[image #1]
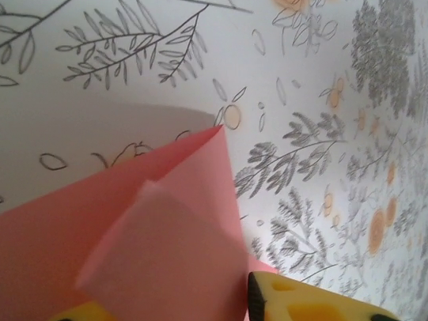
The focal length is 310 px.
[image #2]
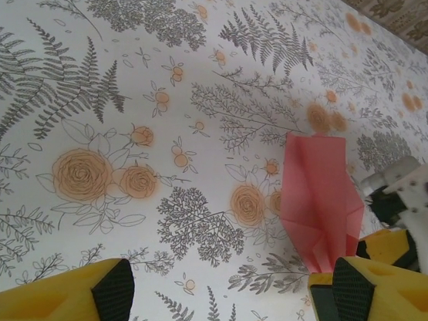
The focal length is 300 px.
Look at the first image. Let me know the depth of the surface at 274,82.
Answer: approximately 134 mm
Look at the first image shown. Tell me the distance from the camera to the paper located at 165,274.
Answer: approximately 67 mm
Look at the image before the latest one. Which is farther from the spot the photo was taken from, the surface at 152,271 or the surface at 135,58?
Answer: the surface at 135,58
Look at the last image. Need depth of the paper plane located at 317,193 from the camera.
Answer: approximately 311 mm
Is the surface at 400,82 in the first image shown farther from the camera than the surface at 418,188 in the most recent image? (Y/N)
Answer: Y
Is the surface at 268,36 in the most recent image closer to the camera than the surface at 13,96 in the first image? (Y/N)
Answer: N
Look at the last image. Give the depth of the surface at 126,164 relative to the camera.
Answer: approximately 241 mm
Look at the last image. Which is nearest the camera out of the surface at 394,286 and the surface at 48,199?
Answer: the surface at 394,286
